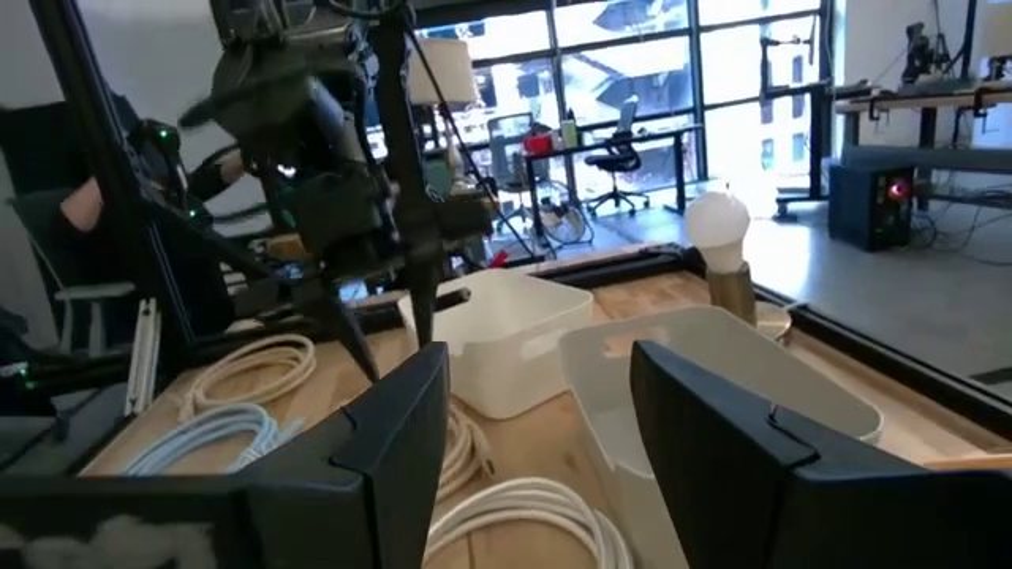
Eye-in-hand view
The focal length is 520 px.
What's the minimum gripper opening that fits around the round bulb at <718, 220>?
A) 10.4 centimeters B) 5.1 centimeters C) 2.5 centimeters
B
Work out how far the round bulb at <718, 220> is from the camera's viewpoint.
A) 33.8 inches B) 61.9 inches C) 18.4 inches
C
